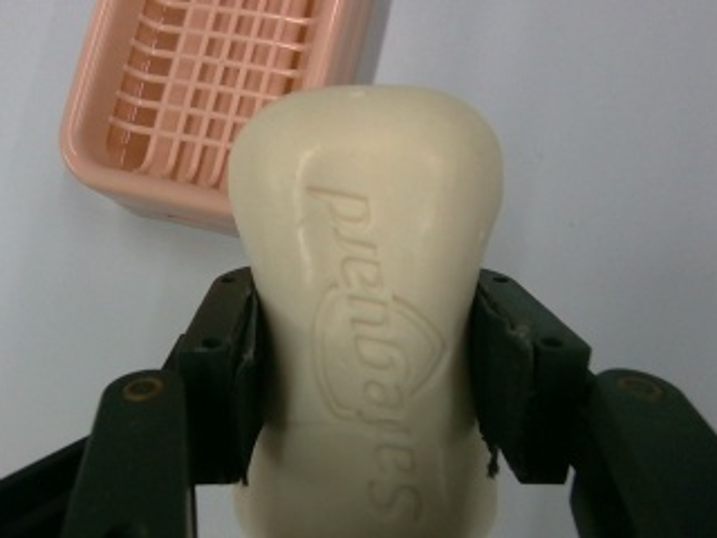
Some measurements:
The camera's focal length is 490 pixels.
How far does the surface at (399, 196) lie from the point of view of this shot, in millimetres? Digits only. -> 82
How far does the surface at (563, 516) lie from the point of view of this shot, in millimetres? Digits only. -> 160
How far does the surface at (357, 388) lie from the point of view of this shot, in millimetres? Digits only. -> 81
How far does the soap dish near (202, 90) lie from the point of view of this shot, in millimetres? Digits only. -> 173
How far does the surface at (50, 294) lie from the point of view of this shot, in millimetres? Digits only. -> 182
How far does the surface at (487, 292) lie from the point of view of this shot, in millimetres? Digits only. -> 92
